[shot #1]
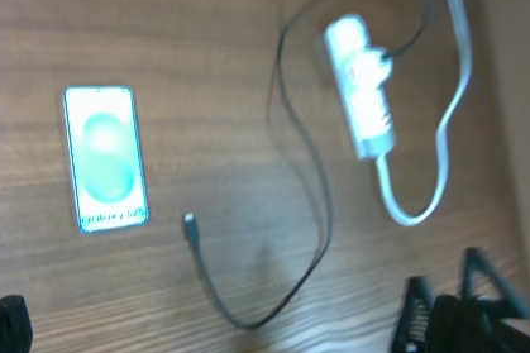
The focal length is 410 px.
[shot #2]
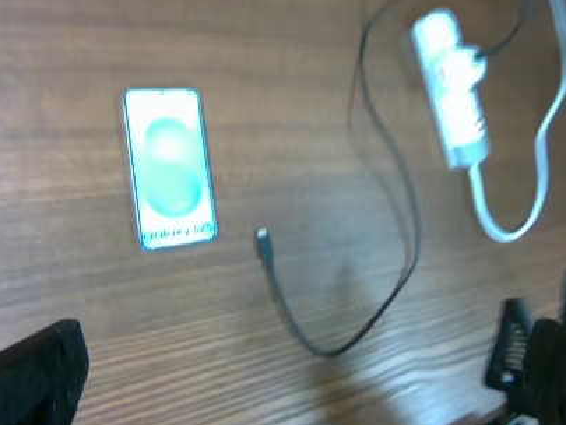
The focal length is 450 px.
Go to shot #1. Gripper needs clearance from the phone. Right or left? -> Right.
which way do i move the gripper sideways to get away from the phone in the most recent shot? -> Right.
